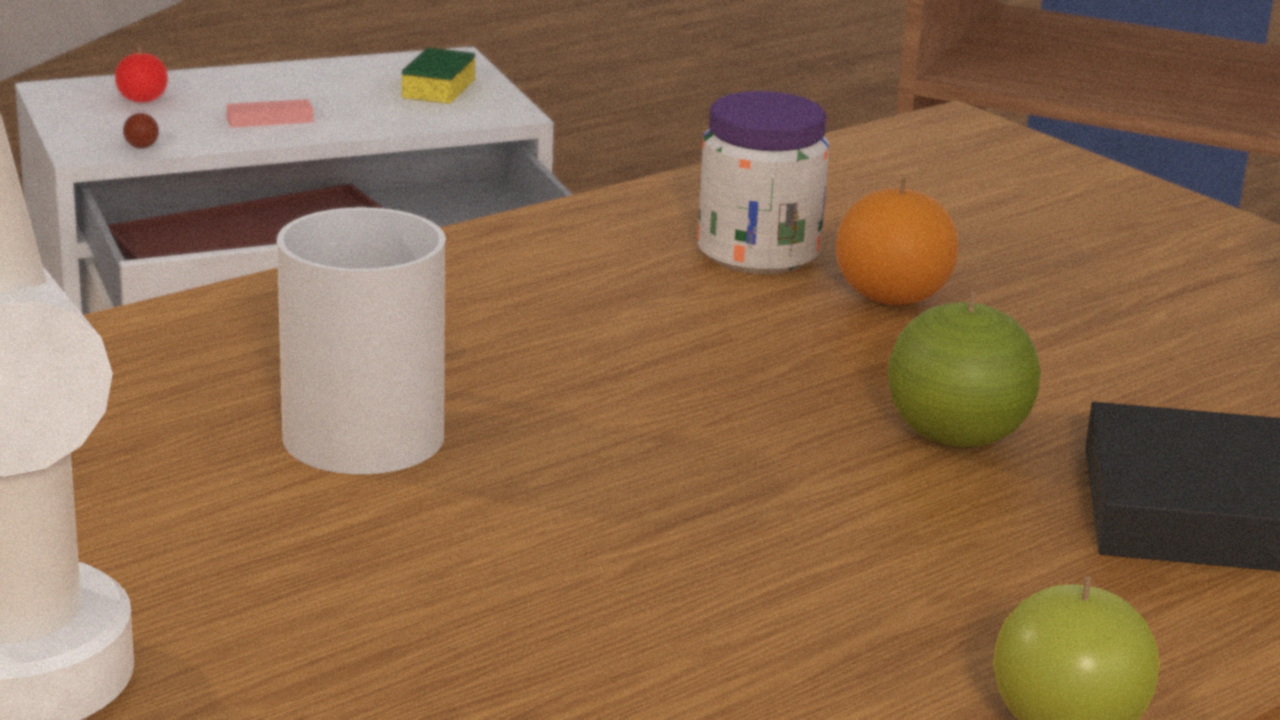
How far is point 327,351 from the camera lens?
112.5 centimetres

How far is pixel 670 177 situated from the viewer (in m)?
1.549

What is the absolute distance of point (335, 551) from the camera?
108.2 cm

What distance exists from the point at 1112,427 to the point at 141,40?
3565 millimetres

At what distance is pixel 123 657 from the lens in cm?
95.9

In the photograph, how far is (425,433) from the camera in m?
1.162

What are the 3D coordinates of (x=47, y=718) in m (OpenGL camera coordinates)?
(-0.240, -0.145, -0.933)

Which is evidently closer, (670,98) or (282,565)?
(282,565)

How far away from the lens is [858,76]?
4.444 metres

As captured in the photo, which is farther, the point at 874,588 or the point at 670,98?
the point at 670,98

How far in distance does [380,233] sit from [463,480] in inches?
5.37

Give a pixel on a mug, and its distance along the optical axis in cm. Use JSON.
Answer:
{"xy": [362, 339], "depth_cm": 112.1}

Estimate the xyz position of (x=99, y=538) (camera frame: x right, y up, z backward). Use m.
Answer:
(-0.254, -0.084, -1.084)

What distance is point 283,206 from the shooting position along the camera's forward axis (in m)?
2.674

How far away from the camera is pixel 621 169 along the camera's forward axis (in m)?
3.929

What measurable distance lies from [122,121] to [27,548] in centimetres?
181.4

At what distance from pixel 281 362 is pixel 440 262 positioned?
0.098 metres

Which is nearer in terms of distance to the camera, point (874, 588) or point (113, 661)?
point (113, 661)
